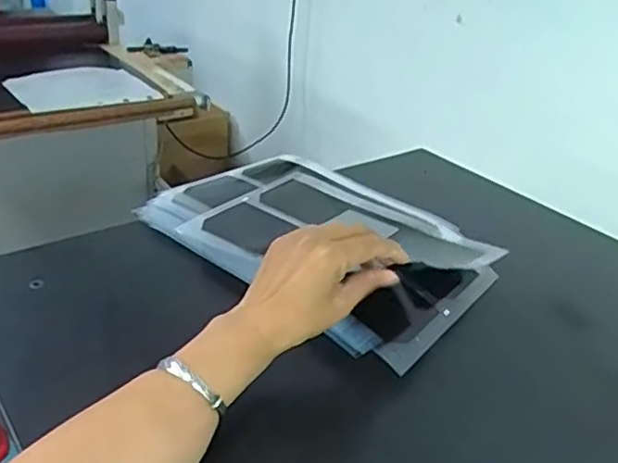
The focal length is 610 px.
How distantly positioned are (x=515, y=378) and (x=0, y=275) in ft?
1.574

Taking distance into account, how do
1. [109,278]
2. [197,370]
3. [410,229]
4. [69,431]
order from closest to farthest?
[69,431], [197,370], [109,278], [410,229]

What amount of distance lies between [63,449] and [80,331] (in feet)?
0.787

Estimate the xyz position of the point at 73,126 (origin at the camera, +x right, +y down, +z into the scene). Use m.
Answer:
(-0.435, -0.194, 1.127)

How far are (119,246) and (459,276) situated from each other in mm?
348

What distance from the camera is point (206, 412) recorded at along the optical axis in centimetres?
39.9

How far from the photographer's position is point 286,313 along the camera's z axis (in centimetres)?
44.0

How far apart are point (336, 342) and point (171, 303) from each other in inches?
7.47

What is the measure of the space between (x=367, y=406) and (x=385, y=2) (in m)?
1.215

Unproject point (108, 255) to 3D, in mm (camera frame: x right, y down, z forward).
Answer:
(-197, 23, 599)

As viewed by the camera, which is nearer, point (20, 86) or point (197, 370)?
point (197, 370)

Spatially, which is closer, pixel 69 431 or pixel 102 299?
pixel 69 431

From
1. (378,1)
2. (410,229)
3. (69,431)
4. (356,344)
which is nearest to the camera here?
(69,431)

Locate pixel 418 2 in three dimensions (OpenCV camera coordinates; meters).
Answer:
(0.260, -0.546, 1.454)

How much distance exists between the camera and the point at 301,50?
157.7 centimetres

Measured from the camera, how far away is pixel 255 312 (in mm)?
441

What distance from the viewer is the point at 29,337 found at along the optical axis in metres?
0.540

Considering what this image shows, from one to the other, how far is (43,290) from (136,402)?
235 millimetres

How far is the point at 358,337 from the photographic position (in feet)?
1.784

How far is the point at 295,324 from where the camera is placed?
0.445 metres

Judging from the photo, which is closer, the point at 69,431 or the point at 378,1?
the point at 69,431

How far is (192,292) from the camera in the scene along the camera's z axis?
0.631m

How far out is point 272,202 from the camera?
2.300 ft
